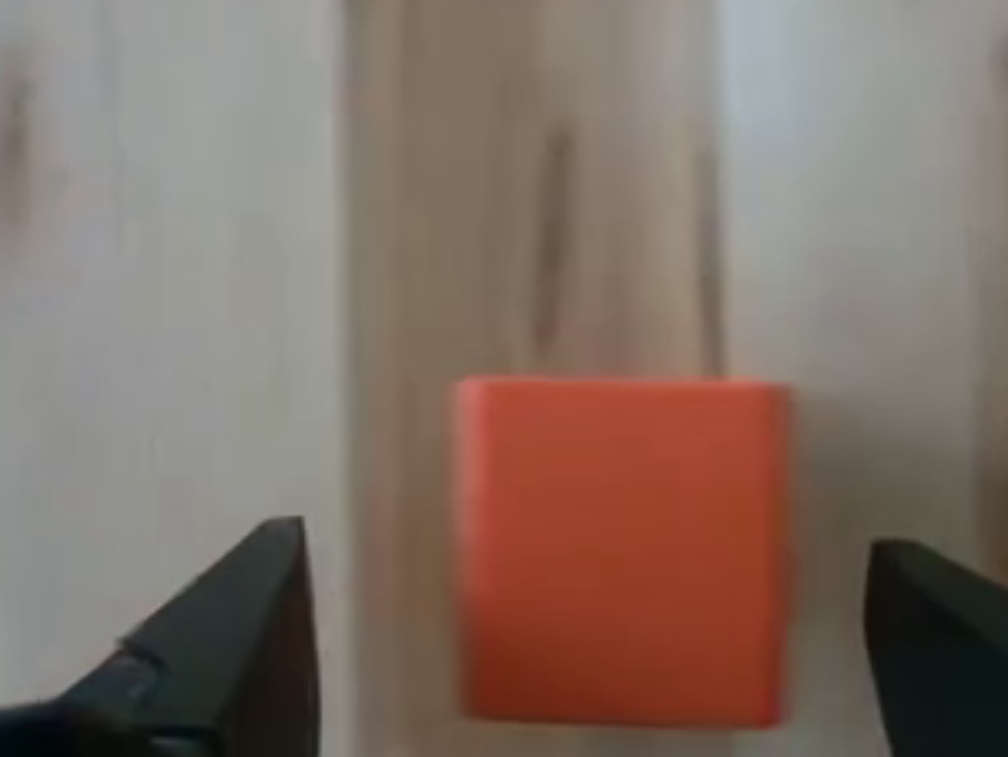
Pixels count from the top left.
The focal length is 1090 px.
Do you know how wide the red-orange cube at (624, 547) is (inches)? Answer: 1.1 in
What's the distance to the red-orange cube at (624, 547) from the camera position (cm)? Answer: 9.2 cm
